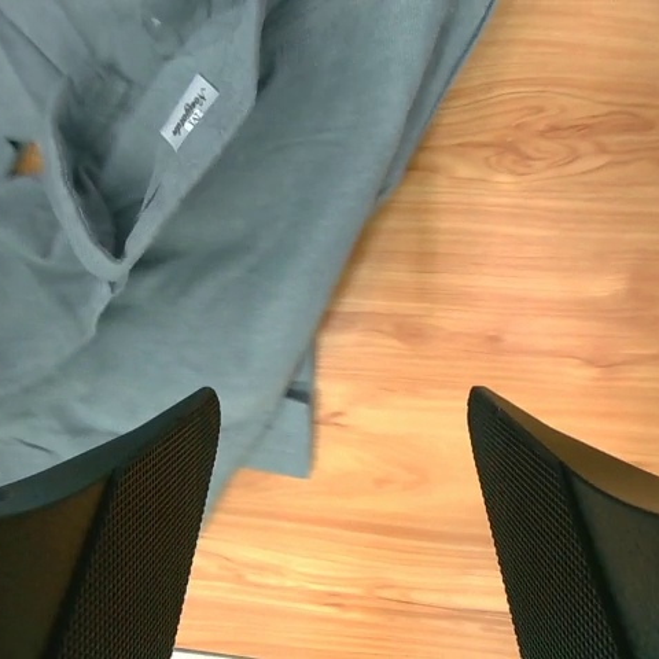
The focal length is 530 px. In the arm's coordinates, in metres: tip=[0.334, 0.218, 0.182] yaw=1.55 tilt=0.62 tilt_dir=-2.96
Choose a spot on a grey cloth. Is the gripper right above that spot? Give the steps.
Grey cloth: at (225, 232)
Where the gripper would land: (387, 291)
Offset right in the image ≈ -0.083 m
Offset up in the image ≈ 0.034 m
Image right, in the arm's axes = (cos(yaw), sin(yaw)) = (cos(1.55), sin(1.55)) = (0.021, 1.000)
Image up, in the arm's axes = (-sin(yaw), cos(yaw)) = (-1.000, 0.021)
Move = offset right · image right + offset up · image up = -0.083 · (0.021, 1.000) + 0.034 · (-1.000, 0.021) = (-0.036, -0.082) m
New position = tip + move = (0.334, 0.218) + (-0.036, -0.082) = (0.298, 0.136) m
Distance to move = √((-0.036)² + (-0.082)²) = 0.090 m
Lined up (within 0.02 m)? 0.090 ≥ 0.02, so no
